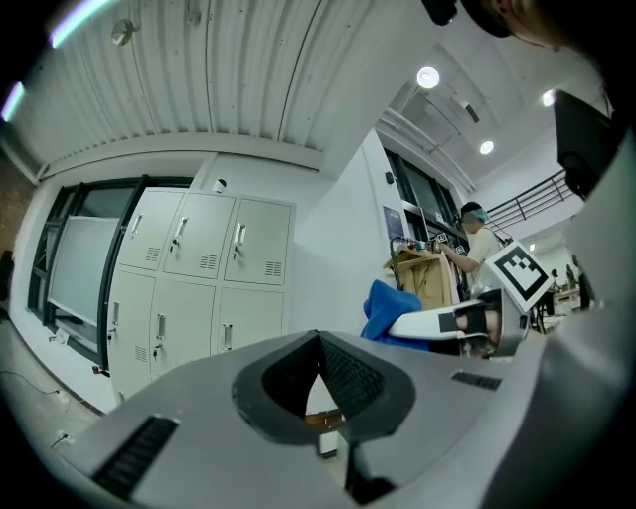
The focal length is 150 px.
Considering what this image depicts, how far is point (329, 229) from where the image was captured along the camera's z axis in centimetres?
136.5

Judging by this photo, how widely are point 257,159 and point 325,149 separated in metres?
0.73

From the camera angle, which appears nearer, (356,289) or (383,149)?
(356,289)

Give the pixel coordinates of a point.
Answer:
[321,342]

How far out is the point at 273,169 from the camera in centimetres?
137.6

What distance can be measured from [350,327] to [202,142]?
2287 mm

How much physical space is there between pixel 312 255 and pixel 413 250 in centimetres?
78.9

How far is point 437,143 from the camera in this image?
2.85 meters

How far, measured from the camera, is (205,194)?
0.64 meters

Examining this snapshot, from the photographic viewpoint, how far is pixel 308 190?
1429 mm

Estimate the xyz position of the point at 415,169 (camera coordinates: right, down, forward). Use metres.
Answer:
(2.822, -2.504, 3.496)

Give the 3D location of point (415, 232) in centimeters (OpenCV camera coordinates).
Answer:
(187.7, -46.8, 254.7)

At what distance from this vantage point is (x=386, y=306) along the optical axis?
0.15 meters

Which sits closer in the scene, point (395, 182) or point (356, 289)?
point (356, 289)

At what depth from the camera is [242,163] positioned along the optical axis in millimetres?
1282

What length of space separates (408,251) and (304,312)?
904 millimetres

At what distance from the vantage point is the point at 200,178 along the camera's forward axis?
106.9cm
